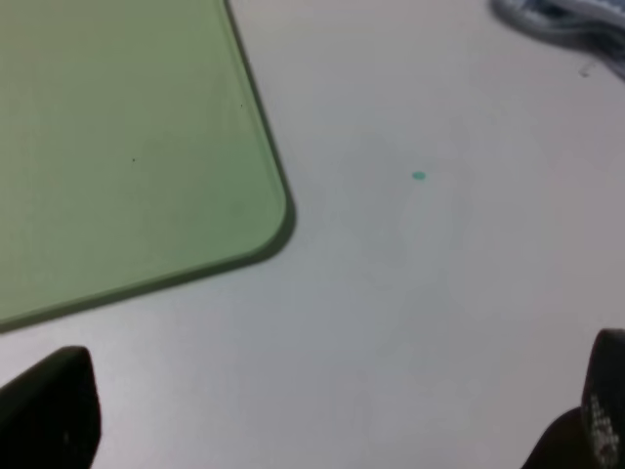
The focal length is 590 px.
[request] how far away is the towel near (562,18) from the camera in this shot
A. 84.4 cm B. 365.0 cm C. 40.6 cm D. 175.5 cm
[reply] C. 40.6 cm
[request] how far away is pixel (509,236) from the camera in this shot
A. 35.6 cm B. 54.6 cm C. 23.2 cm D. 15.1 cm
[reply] A. 35.6 cm
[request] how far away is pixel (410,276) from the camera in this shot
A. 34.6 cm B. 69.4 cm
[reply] A. 34.6 cm
